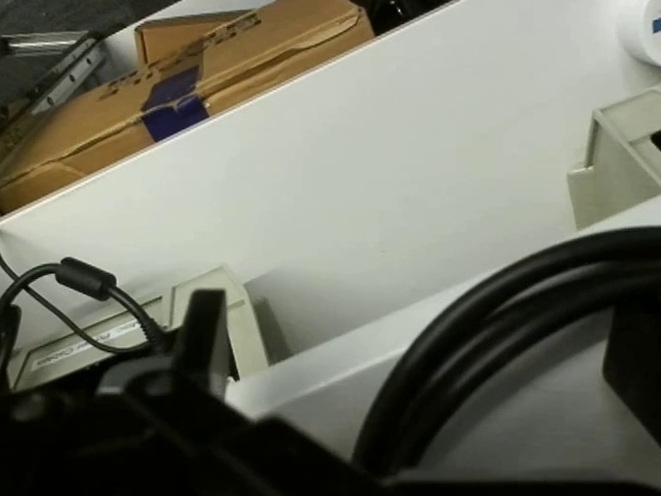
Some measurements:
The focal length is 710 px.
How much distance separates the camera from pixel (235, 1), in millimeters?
1266
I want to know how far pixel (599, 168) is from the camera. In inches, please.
18
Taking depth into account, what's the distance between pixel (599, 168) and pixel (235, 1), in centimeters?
95
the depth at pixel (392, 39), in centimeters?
45
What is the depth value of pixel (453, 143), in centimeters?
48
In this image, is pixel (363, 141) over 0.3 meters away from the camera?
yes
